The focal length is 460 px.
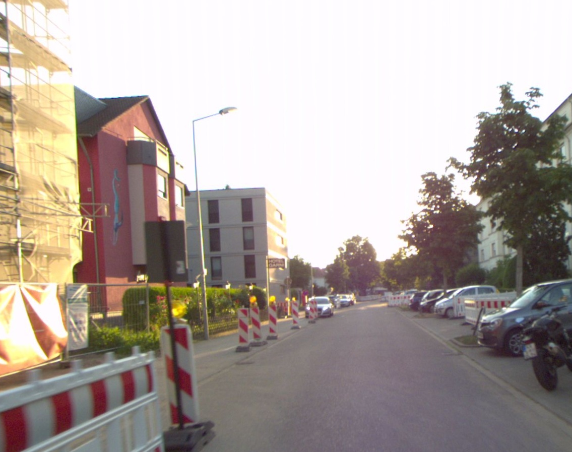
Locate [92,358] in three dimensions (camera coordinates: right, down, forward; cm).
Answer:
(-497, 359, 1288)

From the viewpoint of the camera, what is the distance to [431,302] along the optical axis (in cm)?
2610

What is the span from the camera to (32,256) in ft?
49.3

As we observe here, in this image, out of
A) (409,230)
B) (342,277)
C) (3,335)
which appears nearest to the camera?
(3,335)

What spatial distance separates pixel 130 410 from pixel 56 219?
42.2 ft

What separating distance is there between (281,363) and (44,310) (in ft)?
17.5

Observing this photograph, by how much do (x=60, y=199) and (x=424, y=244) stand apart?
17.1 meters

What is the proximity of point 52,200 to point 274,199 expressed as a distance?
124 feet

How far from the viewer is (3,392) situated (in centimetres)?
984

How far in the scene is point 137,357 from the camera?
1300 centimetres

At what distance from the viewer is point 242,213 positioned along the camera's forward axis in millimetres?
49303

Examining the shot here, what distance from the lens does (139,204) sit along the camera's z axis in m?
27.6

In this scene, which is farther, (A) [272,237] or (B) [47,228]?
(A) [272,237]

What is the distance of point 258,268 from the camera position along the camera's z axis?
48204 millimetres

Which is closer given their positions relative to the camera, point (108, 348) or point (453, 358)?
point (453, 358)

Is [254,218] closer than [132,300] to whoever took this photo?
No

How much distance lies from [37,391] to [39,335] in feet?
4.53

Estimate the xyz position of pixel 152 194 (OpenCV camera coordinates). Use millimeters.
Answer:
(-7010, -1522, 27978)

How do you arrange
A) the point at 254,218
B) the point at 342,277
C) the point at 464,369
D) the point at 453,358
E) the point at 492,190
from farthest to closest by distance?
1. the point at 342,277
2. the point at 254,218
3. the point at 492,190
4. the point at 453,358
5. the point at 464,369

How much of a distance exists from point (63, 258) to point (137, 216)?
39.5 ft

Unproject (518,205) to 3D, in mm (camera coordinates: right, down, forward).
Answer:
(5924, -542, 10981)

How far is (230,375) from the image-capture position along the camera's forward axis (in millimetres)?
10204

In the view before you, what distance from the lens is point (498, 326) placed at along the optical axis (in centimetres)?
908
